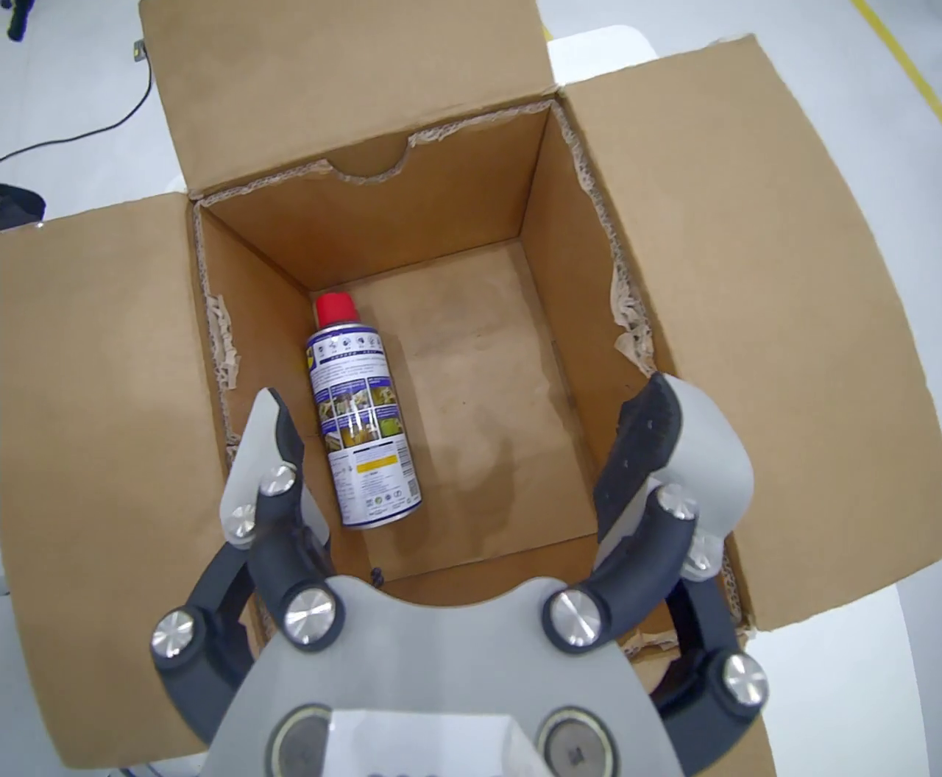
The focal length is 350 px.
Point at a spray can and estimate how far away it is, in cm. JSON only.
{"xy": [355, 392], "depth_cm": 27.5}
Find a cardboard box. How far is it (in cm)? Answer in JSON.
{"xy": [403, 154], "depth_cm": 21.6}
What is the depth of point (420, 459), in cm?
32.7
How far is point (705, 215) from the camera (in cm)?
17.3
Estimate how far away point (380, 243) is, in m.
0.303
